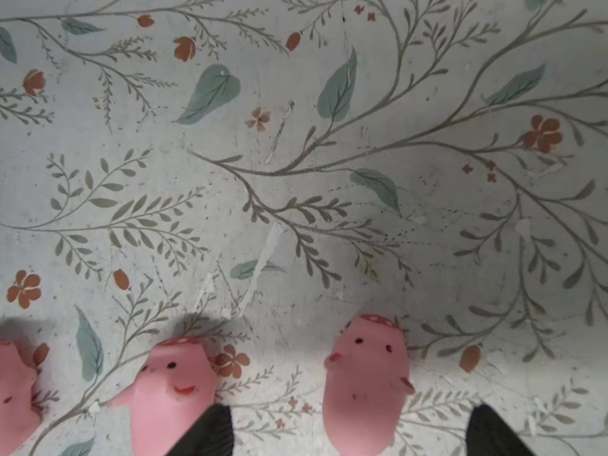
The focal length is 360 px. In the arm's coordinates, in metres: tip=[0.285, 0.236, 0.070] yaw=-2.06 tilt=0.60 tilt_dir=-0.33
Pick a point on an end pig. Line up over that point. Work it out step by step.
End pig: pixel (367, 389)
Where the gripper would land: (356, 381)
Gap right in the picture ≈ 0.004 m
Gap up in the picture ≈ -0.003 m
Picture right, in the arm's axes = (cos(yaw), sin(yaw)) = (cos(-2.06), sin(-2.06)) = (-0.470, -0.883)
Picture up, in the arm's axes = (-sin(yaw), cos(yaw)) = (0.883, -0.470)
Move = gap right × picture right + gap up × picture up = 0.004 × (-0.470, -0.883) + (-0.003) × (0.883, -0.470) = (-0.005, -0.002) m
New position = tip + move = (0.285, 0.236) + (-0.005, -0.002) = (0.280, 0.234) m
Length of the move = √((-0.005)² + (-0.002)²) = 0.005 m
Lined up before moving (within 0.02 m)? 0.005 < 0.02, so yes
